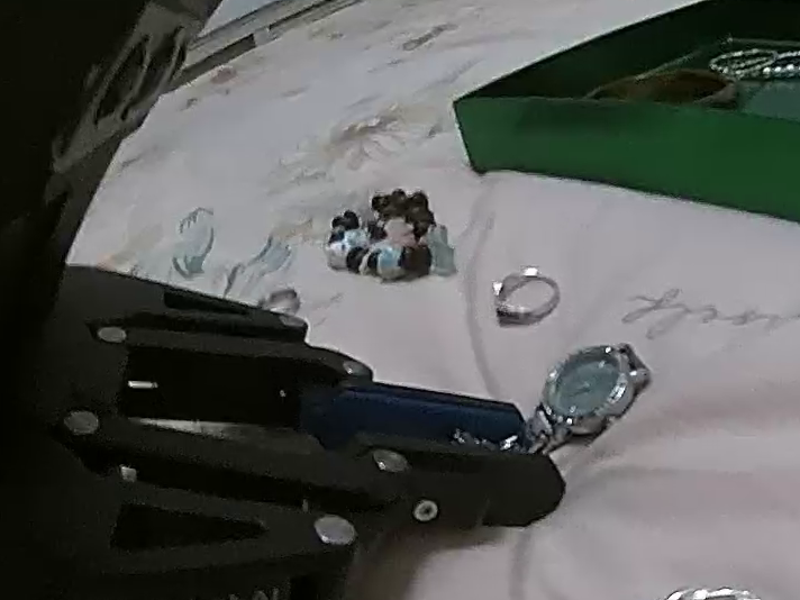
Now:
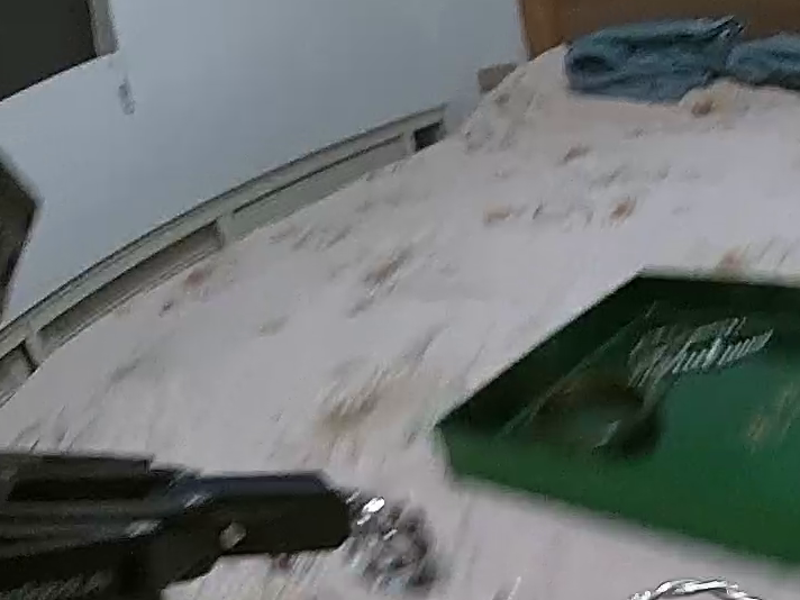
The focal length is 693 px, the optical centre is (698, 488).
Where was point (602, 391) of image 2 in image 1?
[672, 81]
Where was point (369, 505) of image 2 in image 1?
[362, 199]
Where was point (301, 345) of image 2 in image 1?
[321, 97]
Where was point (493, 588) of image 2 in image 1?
[506, 271]
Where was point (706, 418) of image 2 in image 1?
[799, 115]
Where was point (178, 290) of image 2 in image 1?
[200, 88]
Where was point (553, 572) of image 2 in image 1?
[589, 241]
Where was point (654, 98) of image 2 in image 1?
out of view
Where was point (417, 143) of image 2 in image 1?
out of view
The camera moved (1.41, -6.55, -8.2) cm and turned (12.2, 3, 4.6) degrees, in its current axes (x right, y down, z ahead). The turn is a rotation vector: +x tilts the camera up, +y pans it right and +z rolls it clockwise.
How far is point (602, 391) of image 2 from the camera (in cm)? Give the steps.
Same point in image 1: (672, 81)
Lens distortion: too large to triangulate
Estimated depth ≈ 40.6 cm
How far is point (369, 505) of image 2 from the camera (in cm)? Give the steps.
Same point in image 1: (362, 199)
Lens distortion: too large to triangulate
Estimated depth ≈ 34.8 cm
